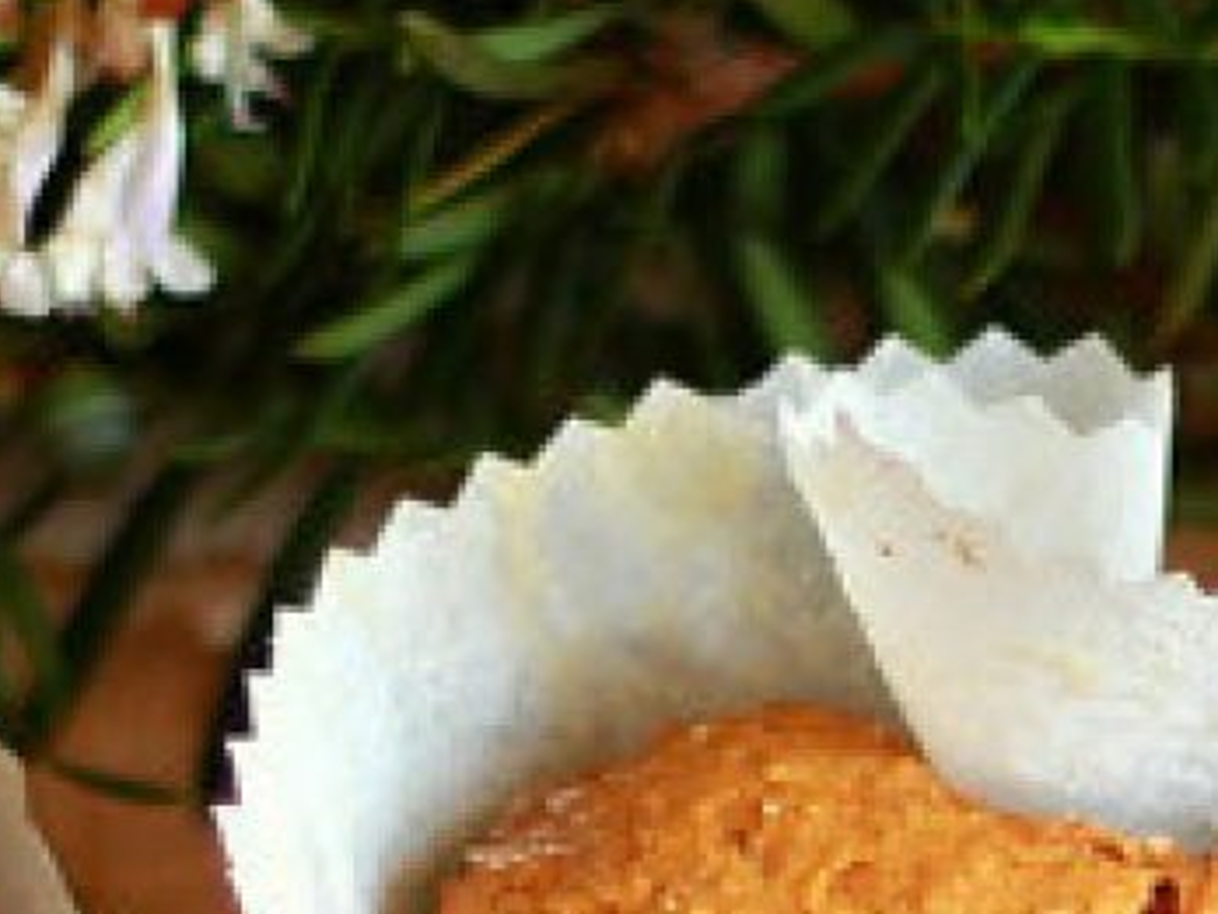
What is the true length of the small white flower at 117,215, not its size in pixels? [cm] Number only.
1.7
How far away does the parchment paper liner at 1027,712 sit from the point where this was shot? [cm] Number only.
45.2
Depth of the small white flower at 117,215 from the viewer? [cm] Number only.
46.4
